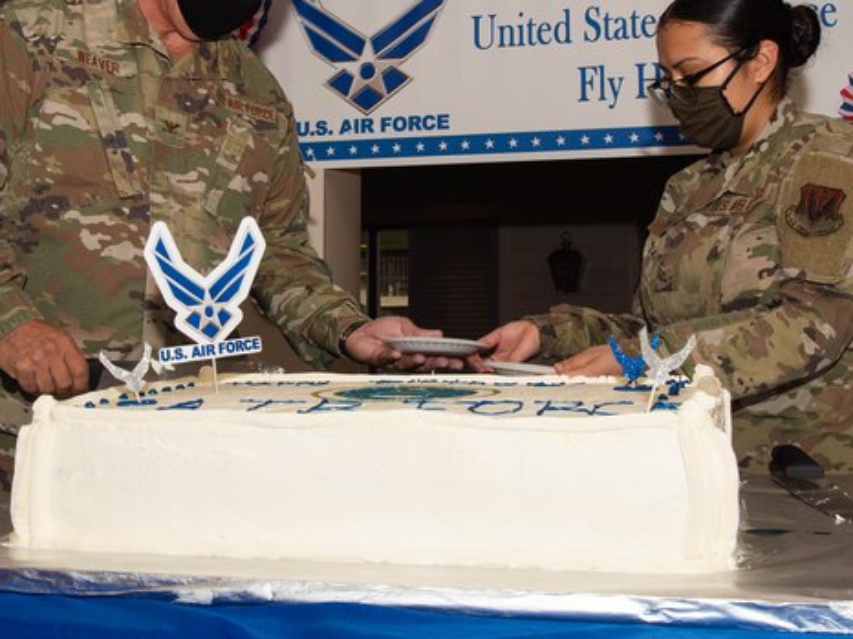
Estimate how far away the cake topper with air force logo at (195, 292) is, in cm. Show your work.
Endpoints: (157, 221), (157, 372)
Real size ≈ 18.7 cm
Size in pixels = 372 - 221 = 151 px
Focal length ≈ 1170 px
Distance = focal length * real size / size in pixels = 1170 * 18.7 / 151 = 144.9 cm
